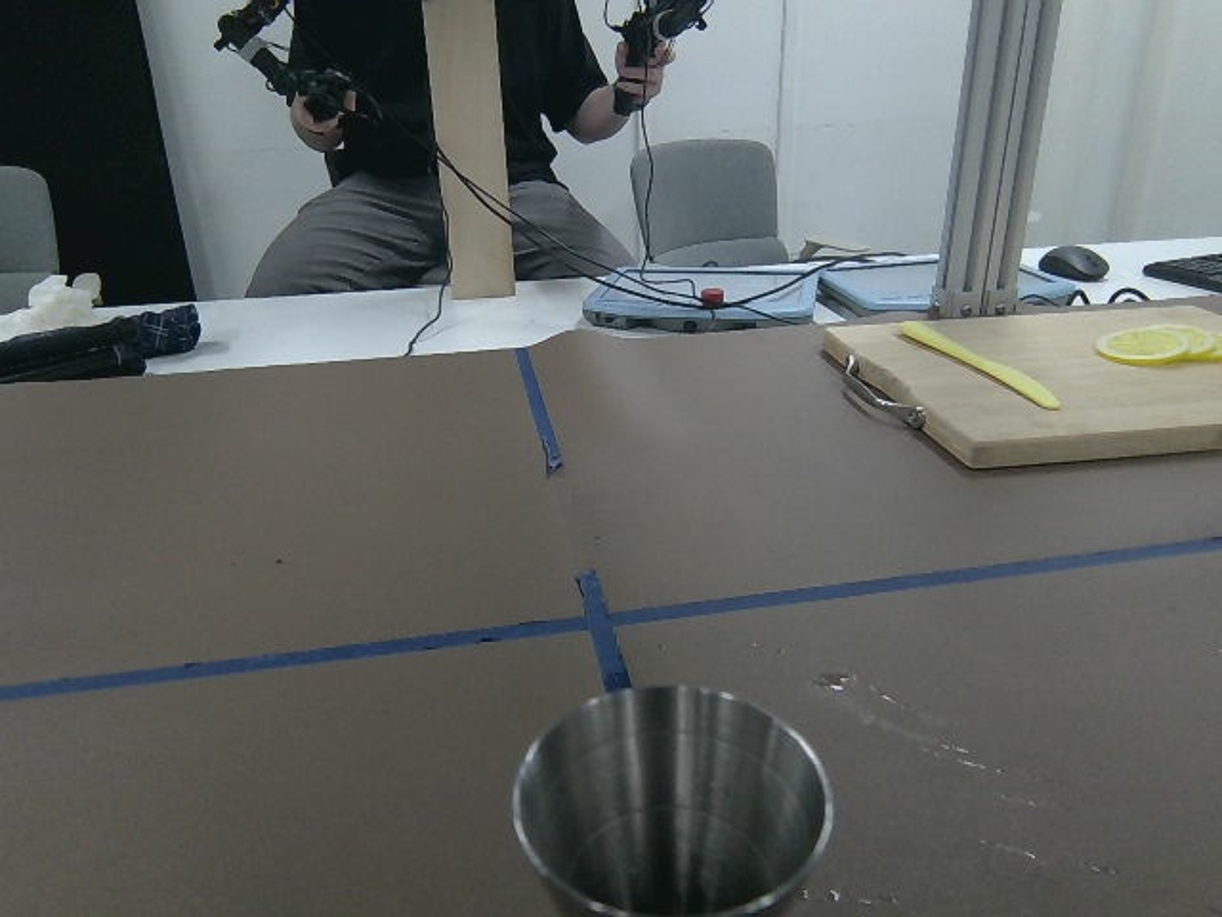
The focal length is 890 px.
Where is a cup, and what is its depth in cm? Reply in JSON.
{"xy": [669, 801], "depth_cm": 16.2}
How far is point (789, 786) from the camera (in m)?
0.147
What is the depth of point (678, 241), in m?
2.214
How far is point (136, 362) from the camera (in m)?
1.015
